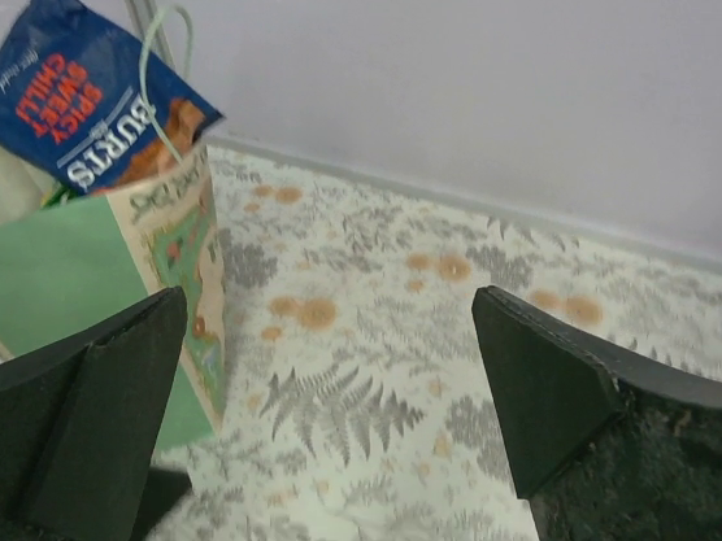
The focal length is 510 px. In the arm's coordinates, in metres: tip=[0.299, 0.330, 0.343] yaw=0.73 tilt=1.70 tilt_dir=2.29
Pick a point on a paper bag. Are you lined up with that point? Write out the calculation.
Paper bag: at (68, 276)
Where the gripper would land if it went straight down: below the image
Error right in the image ≈ -0.187 m
Error up in the image ≈ 0.131 m
Image right, in the arm's axes = (cos(yaw), sin(yaw)) = (cos(0.73), sin(0.73)) = (0.745, 0.667)
Image up, in the arm's axes = (-sin(yaw), cos(yaw)) = (-0.667, 0.745)
Move = error right × image right + error up × image up = -0.187 × (0.745, 0.667) + 0.131 × (-0.667, 0.745) = (-0.227, -0.027) m
Goal = tip + move = (0.299, 0.330) + (-0.227, -0.027) = (0.072, 0.303) m
Distance to move = √((-0.227)² + (-0.027)²) = 0.229 m
Lined up (within 0.02 m)? 0.229 ≥ 0.02, so no
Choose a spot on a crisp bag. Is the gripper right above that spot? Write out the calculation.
Crisp bag: at (87, 88)
Where the gripper would land if it went straight down: below the image
Error right in the image ≈ -0.185 m
Error up in the image ≈ 0.249 m
Image right, in the arm's axes = (cos(yaw), sin(yaw)) = (cos(0.73), sin(0.73)) = (0.745, 0.667)
Image up, in the arm's axes = (-sin(yaw), cos(yaw)) = (-0.667, 0.745)
Move = error right × image right + error up × image up = -0.185 × (0.745, 0.667) + 0.249 × (-0.667, 0.745) = (-0.304, 0.062) m
Goal = tip + move = (0.299, 0.330) + (-0.304, 0.062) = (-0.005, 0.392) m
Distance to move = √((-0.304)² + 0.062²) = 0.310 m
Lined up (within 0.02 m)? 0.310 ≥ 0.02, so no
